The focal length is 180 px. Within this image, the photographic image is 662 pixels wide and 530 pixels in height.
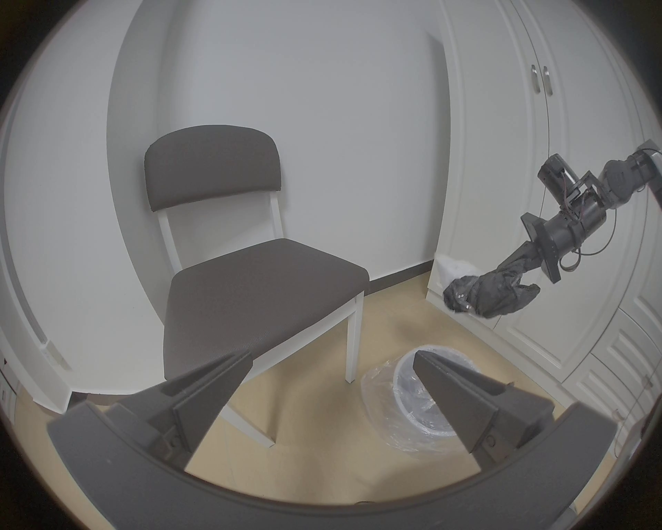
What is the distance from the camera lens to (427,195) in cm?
91.2

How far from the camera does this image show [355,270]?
1.213 ft

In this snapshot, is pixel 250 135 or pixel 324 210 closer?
pixel 250 135

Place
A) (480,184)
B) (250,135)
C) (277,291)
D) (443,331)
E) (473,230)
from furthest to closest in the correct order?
(443,331), (473,230), (480,184), (250,135), (277,291)

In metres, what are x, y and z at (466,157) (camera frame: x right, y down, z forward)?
(0.535, -0.429, 0.528)

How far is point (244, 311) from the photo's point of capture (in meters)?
0.26

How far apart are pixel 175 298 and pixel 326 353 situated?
0.57 metres

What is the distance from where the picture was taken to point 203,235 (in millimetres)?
518

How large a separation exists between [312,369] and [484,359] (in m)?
0.72

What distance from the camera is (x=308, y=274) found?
359mm

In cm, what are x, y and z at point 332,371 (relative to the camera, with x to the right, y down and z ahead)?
(0.6, 38.8, 59.9)

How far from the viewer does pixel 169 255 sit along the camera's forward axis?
371 millimetres

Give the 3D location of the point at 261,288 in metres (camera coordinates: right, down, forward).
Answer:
(-0.129, 0.041, 0.319)

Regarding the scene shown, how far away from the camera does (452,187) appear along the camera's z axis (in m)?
0.63

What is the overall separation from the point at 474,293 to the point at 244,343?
14.59 inches

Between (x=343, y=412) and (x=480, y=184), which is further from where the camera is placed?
(x=480, y=184)

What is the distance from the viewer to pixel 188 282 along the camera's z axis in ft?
1.11

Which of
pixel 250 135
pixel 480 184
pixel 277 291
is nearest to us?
pixel 277 291

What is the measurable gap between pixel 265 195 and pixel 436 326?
3.042 ft

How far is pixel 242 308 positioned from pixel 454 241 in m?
0.83

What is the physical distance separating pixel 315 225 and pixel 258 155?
338 millimetres

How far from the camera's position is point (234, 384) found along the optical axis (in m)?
0.07

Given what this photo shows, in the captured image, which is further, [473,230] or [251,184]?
[473,230]
